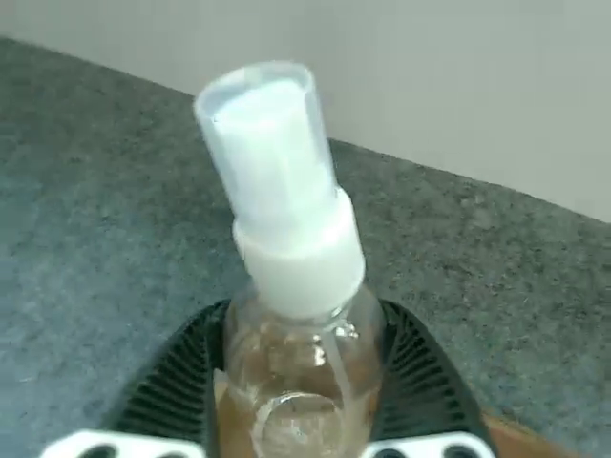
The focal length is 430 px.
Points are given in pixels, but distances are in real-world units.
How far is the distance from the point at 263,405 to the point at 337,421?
1.8 cm

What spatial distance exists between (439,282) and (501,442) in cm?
8.8

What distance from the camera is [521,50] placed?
0.204 metres

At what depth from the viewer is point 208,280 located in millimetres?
224

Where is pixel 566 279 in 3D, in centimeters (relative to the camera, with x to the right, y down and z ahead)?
(13.1, 2.6, 22.7)

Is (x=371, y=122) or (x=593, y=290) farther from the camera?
(x=371, y=122)

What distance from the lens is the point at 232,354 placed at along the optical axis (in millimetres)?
106

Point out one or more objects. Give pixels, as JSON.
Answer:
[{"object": "clear bottle", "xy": [291, 391]}]

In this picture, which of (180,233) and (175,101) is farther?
(175,101)

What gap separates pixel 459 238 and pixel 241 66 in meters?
0.173

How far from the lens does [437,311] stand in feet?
0.707

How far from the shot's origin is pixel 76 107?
0.992ft

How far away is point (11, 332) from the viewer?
0.672 ft

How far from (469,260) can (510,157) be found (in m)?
0.065

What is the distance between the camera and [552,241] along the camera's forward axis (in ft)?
0.788

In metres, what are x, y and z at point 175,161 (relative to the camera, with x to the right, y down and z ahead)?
(-0.090, -0.043, 0.274)

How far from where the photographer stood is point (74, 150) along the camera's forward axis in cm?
27.8

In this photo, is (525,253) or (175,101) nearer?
(525,253)
